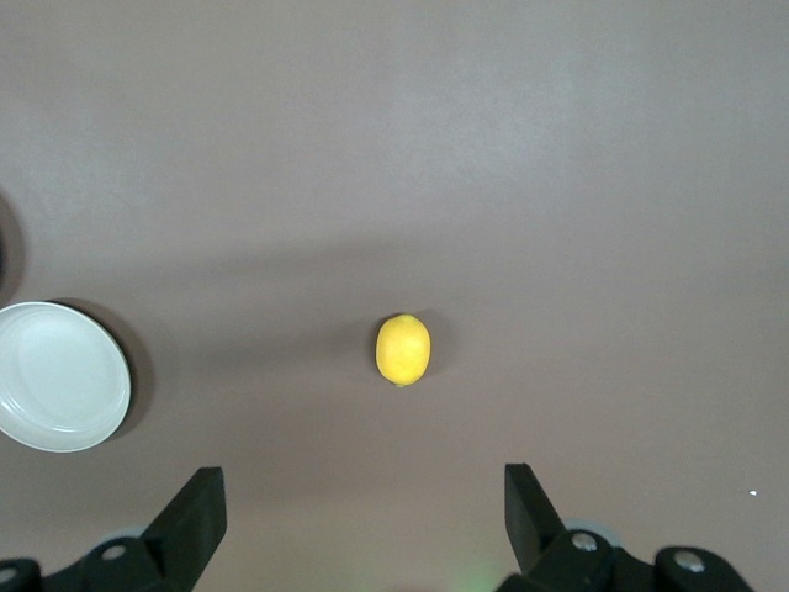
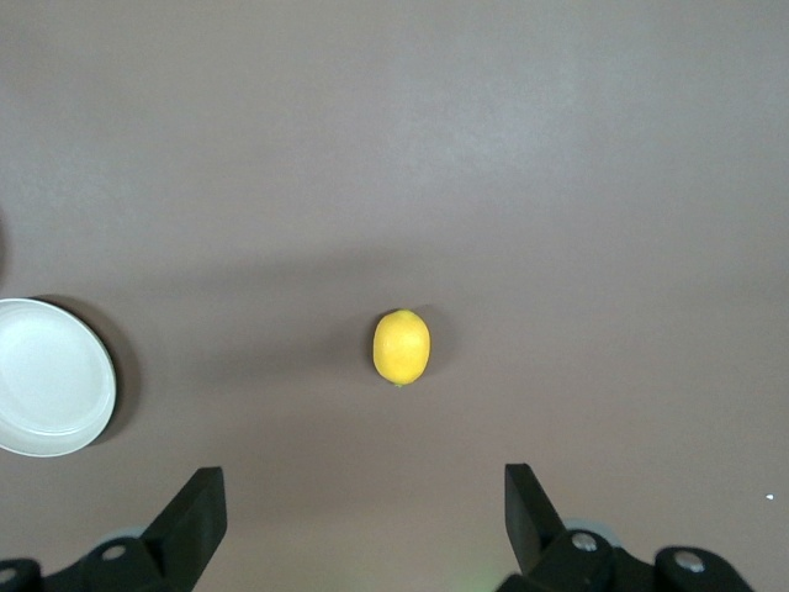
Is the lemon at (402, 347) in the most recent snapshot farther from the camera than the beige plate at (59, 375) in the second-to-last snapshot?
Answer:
no
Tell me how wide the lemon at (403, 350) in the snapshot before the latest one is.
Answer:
6.6 cm
